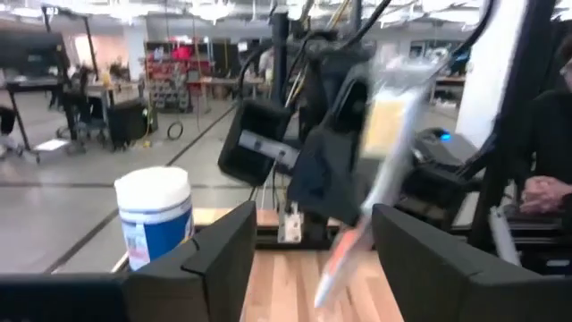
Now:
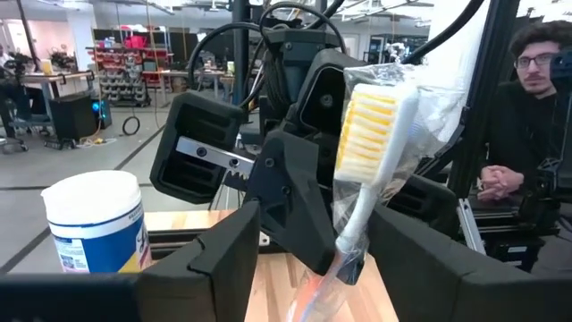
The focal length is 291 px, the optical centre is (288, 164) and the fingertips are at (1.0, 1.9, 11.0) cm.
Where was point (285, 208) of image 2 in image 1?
[323, 188]
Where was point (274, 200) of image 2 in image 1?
[315, 183]
